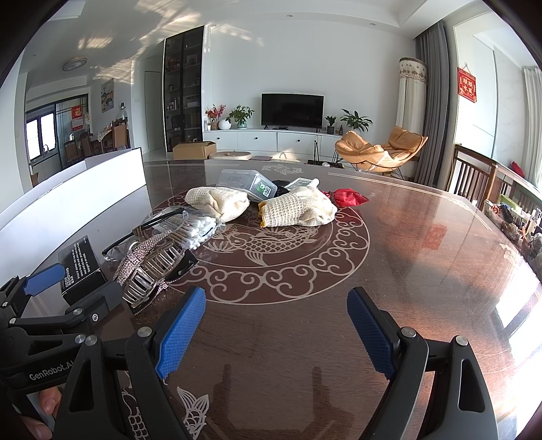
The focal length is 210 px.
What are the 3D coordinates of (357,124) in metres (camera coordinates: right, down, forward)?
(1.116, -1.462, 2.390)

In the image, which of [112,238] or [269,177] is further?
[269,177]

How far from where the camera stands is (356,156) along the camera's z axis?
5.446ft

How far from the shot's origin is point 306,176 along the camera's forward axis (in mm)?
509

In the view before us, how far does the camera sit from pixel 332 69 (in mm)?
2132

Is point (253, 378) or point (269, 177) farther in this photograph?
point (269, 177)

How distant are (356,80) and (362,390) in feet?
10.38

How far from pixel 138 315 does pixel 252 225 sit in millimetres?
196

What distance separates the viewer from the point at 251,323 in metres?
0.17

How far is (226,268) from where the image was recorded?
0.23m

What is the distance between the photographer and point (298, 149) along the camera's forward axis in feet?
8.78

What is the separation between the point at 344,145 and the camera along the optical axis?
71.69 inches

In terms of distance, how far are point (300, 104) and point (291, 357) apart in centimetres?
300.4

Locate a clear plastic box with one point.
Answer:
(244, 183)

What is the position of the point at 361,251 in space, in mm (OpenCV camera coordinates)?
(115, 25, 256)

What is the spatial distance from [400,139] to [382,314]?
2344mm

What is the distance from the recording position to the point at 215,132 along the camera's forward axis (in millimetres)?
2822

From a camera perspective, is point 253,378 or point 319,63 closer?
point 253,378

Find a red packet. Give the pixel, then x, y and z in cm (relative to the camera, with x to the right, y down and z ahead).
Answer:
[346,198], at (12.4, -5.9, 34.4)
